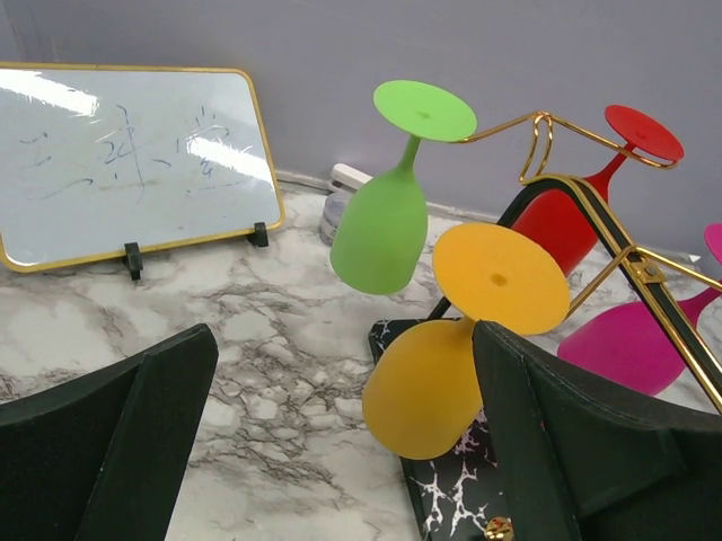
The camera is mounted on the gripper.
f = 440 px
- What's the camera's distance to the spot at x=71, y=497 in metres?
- around 0.075 m
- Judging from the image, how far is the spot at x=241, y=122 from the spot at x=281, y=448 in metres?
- around 0.393 m
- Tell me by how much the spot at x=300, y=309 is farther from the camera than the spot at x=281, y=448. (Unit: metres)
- around 0.108 m
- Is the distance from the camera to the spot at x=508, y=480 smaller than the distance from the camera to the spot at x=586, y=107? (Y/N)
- Y
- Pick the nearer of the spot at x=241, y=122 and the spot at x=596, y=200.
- the spot at x=596, y=200
